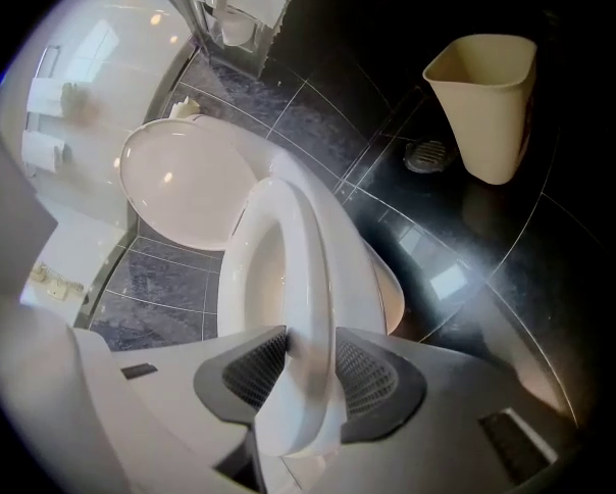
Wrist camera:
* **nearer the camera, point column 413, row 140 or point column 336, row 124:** point column 413, row 140
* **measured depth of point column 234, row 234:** 399 mm
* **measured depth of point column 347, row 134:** 593 mm
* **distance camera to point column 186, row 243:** 421 mm
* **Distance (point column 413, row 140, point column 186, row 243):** 906 mm
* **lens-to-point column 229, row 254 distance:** 397 mm
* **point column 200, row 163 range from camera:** 321 mm
